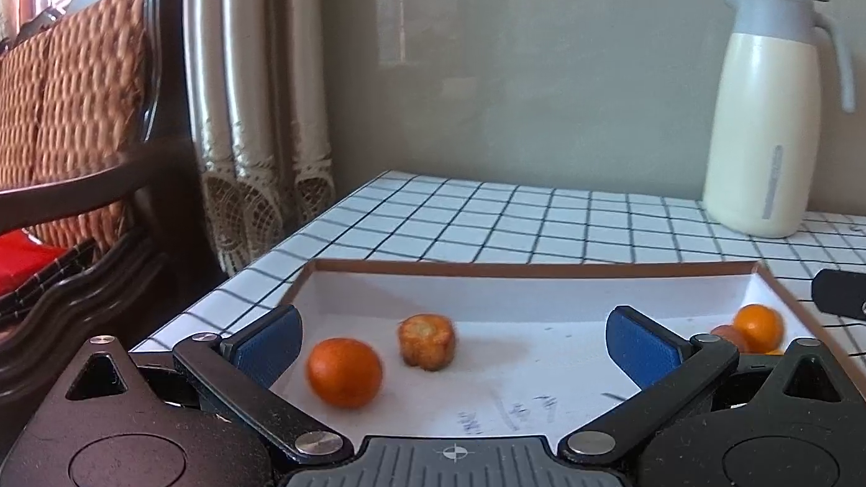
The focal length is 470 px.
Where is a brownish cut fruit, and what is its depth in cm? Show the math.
Location: (427, 340)
Endpoints: (399, 346), (456, 339)
Apparent size = sqrt((456 - 399)**2 + (346 - 339)**2) = 57 px
True size ~ 3.5 cm
Depth = focal length * true size / apparent size = 470 * 3.5 / 57 = 28.9 cm
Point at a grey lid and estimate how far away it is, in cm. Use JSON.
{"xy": [774, 17], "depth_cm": 37.6}
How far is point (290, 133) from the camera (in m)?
0.63
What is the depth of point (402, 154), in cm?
69.0
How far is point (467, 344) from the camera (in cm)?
29.9
